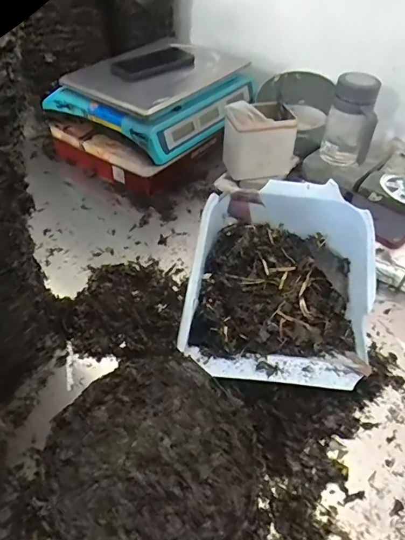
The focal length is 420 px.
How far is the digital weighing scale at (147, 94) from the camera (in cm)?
88.2
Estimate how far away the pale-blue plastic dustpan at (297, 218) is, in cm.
58.4
